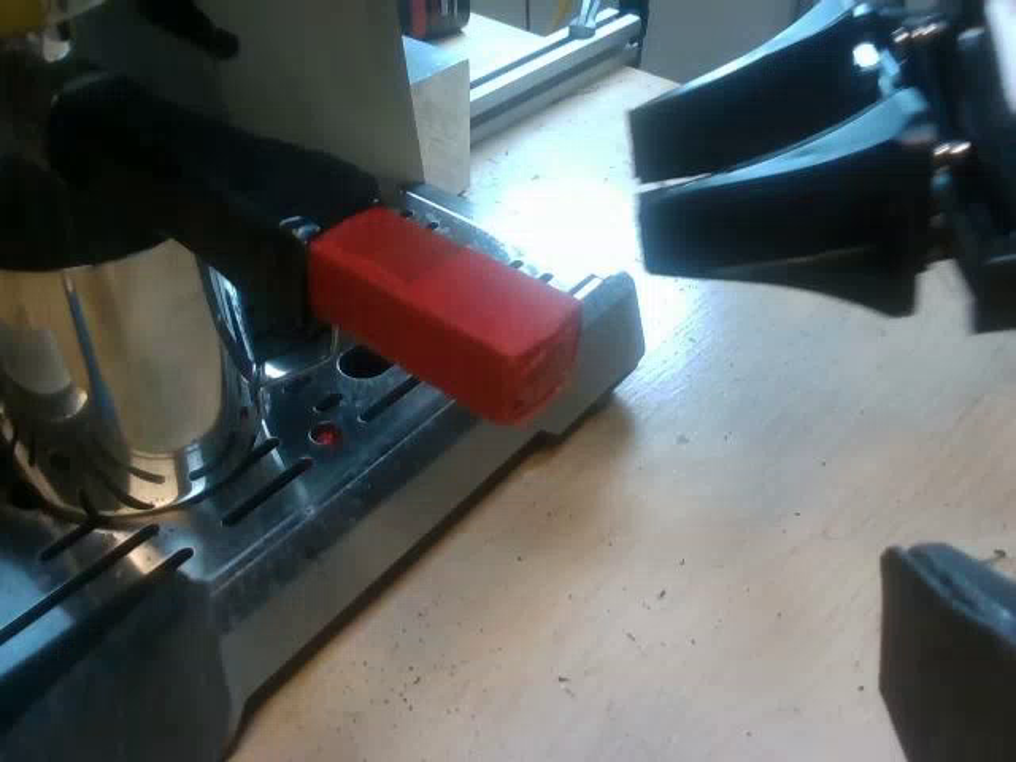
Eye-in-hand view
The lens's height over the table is 29.0 centimeters.
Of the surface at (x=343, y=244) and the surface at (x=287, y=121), the surface at (x=287, y=121) is lower.
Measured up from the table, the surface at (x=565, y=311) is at 19.5 centimeters.
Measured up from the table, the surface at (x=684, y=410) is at 0.0 centimeters.
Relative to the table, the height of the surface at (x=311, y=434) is 5.7 centimeters.
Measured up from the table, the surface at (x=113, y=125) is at 20.1 centimeters.
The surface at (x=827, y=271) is 15.3 centimeters above the table.
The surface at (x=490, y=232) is 5.6 centimeters above the table.
